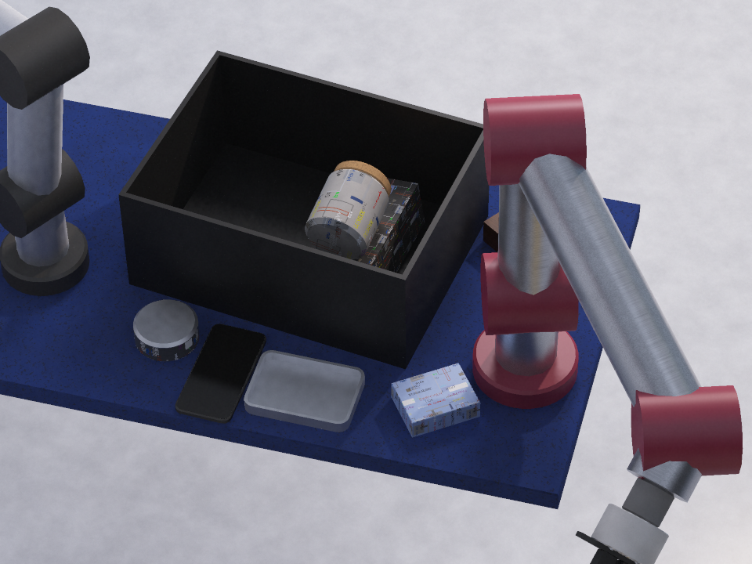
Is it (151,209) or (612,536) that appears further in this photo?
(151,209)

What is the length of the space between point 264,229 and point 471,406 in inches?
17.08

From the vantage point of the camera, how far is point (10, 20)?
3.098 meters

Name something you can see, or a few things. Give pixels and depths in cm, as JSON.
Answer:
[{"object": "tray", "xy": [305, 391], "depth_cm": 323.9}, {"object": "jar", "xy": [348, 210], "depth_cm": 323.5}]

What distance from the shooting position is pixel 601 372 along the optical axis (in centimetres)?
418.5

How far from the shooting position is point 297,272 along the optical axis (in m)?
3.217

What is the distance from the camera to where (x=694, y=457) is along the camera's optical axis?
112.05 inches

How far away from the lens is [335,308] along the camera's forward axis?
323.6 cm

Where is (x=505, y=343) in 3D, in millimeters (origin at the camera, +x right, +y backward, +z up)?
(164, -3182, -78)

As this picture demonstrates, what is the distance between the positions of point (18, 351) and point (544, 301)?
0.705 meters

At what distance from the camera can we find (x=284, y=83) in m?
3.419

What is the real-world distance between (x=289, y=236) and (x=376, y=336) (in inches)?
10.04

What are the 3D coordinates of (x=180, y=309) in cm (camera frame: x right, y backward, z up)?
(-25.6, -329.5, -3.5)

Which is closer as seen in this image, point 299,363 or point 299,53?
point 299,363

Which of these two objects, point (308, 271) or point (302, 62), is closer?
point (308, 271)

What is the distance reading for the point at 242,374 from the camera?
325.3 centimetres

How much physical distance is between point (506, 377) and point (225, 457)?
0.966 metres

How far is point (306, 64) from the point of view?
15.448 feet
